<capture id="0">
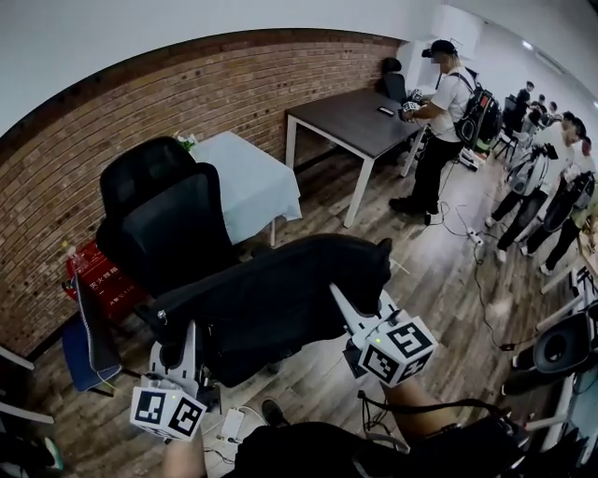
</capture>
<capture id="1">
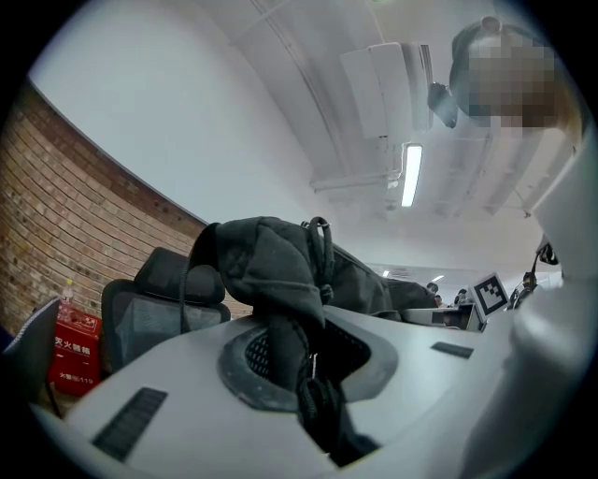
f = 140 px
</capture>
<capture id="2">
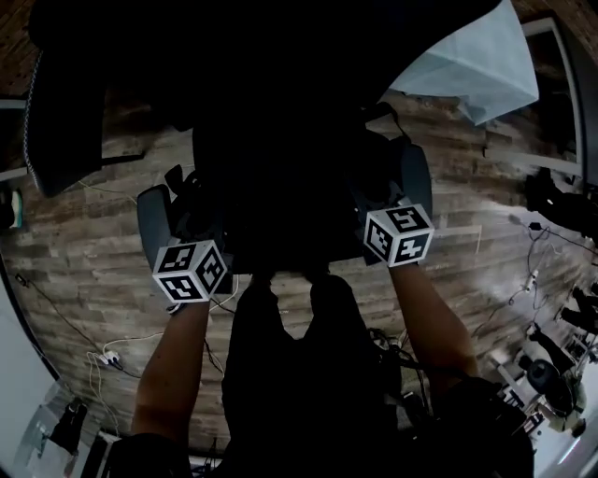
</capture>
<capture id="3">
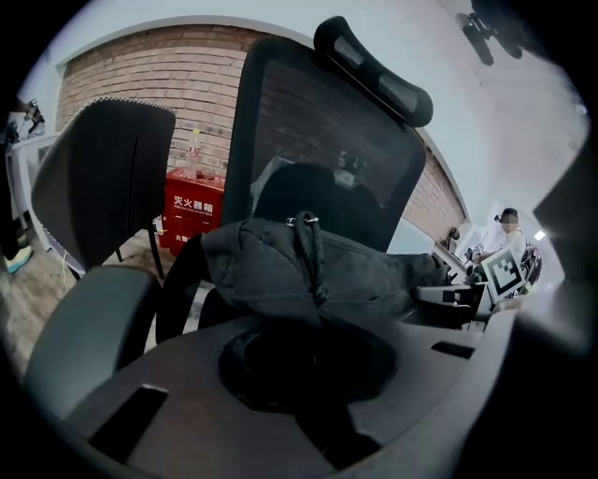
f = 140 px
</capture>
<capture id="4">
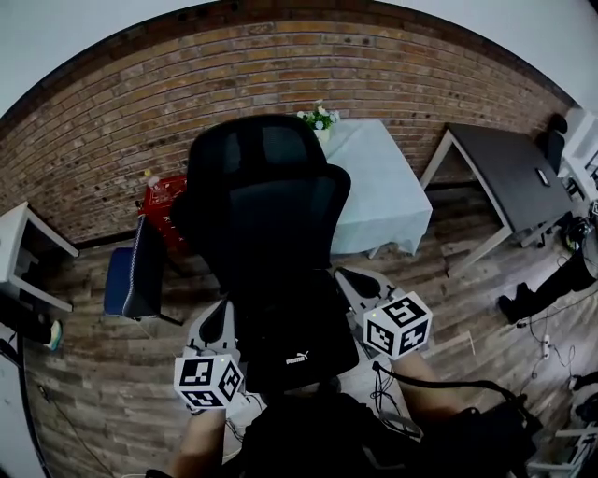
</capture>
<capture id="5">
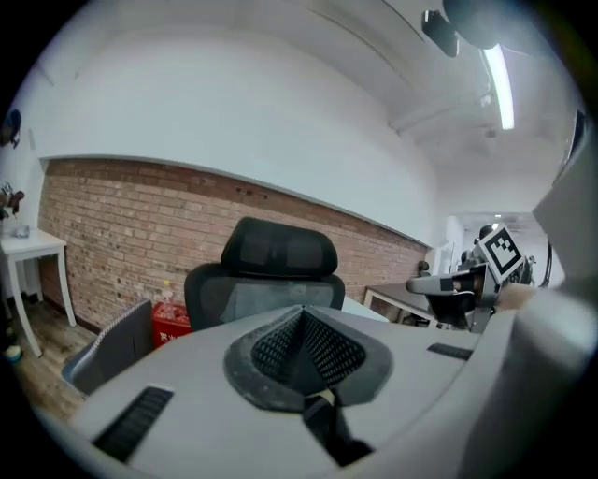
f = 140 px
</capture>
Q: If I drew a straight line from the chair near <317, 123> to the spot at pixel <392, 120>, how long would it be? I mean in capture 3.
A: 20.1 cm
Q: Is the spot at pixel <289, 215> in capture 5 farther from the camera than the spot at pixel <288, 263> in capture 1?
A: yes
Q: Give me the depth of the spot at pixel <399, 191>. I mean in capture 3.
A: 31.0 cm
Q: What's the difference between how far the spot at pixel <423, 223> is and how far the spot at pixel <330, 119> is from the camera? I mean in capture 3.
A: 111.8 cm
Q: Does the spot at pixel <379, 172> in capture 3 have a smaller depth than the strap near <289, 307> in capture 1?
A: no
